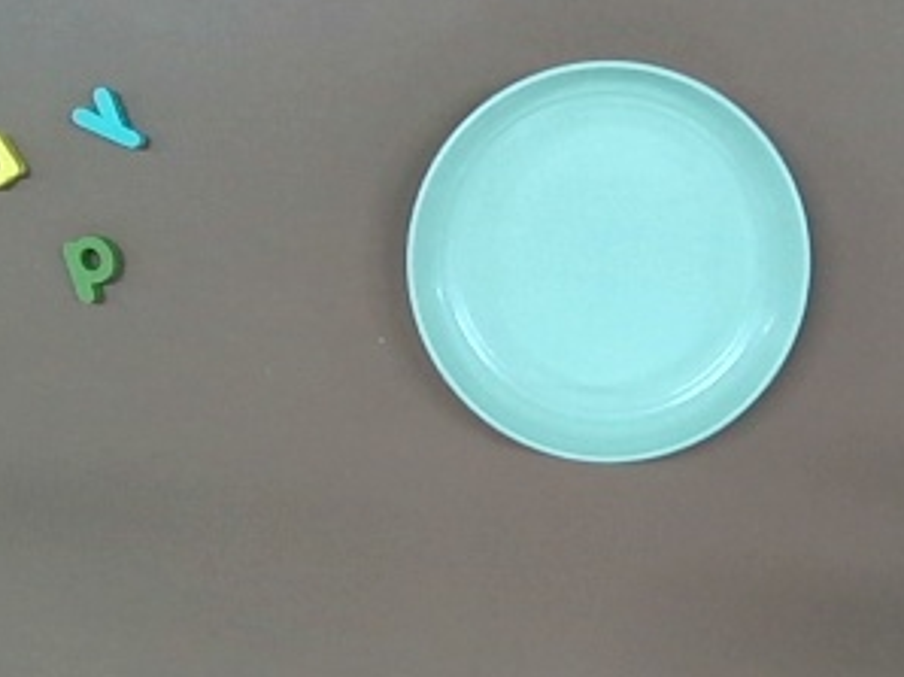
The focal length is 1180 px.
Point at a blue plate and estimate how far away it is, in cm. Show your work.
Position in the image: (608, 226)
Edge pixels: (408, 261), (808, 261)
Size in pixels = 808 − 408 = 400 px
Real size ≈ 19.9 cm
Depth = focal length × real size ÷ size in pixels = 1180 × 19.9 ÷ 400 = 58.7 cm
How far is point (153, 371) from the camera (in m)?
0.615
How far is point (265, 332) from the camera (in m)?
0.611
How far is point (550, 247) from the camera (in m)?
0.595
